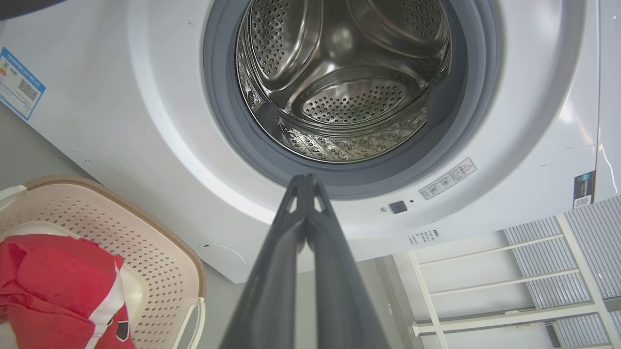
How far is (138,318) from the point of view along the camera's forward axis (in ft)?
1.377

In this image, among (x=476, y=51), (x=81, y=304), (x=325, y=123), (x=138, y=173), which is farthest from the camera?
(x=325, y=123)

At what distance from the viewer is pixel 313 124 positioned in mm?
748

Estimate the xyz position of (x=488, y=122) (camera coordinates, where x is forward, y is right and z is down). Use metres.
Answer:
(0.288, 0.220, -0.056)

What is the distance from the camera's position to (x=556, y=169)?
29.3 cm

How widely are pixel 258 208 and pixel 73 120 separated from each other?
313 mm

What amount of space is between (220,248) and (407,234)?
0.377 m

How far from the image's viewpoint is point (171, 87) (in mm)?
318

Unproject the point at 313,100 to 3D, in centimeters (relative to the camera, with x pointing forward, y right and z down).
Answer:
(71.2, 1.1, -20.3)

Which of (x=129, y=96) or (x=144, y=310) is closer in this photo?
(x=129, y=96)

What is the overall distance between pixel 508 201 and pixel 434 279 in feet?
6.114

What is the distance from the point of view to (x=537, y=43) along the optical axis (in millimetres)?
231

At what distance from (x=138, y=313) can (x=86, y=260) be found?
0.173 metres

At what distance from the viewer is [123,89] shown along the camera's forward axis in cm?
30.5

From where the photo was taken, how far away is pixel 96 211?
14.08 inches

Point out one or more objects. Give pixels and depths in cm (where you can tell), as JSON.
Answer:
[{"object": "white rack", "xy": [510, 285]}, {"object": "basket", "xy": [160, 261], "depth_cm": 42.8}]

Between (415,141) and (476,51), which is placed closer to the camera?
(476,51)

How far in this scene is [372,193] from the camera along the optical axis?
380 mm
